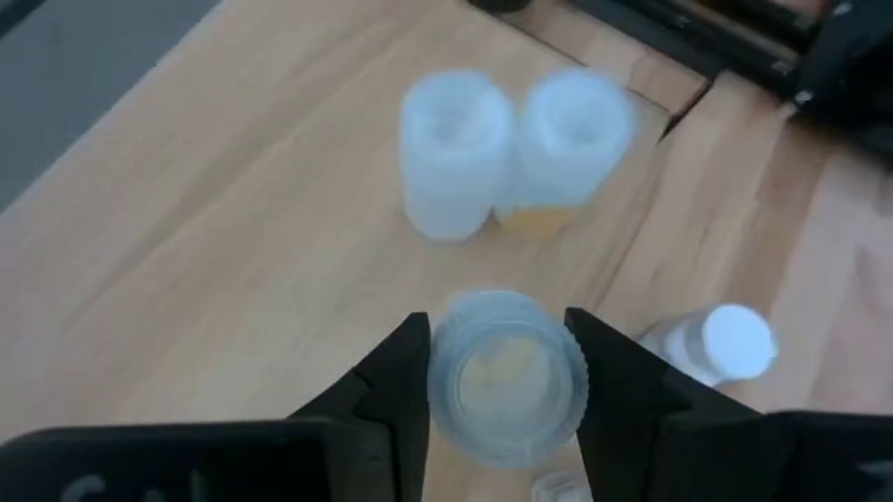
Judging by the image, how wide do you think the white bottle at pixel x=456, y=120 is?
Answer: 3.0 centimeters
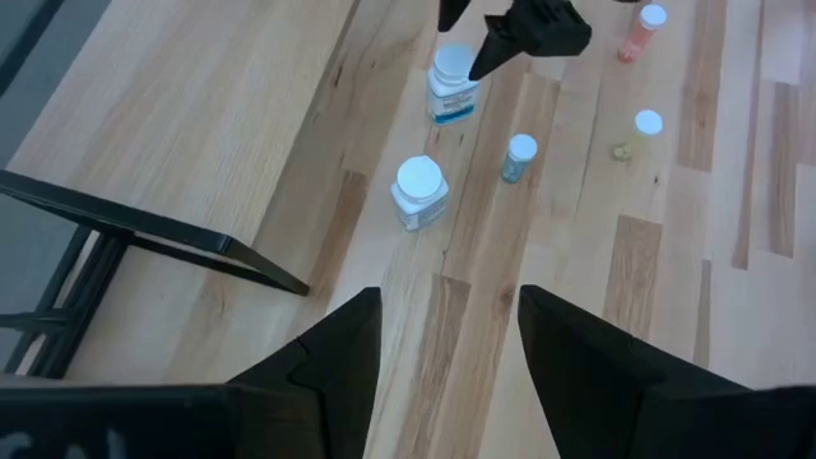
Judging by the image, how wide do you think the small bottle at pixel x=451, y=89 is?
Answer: 4.9 centimeters
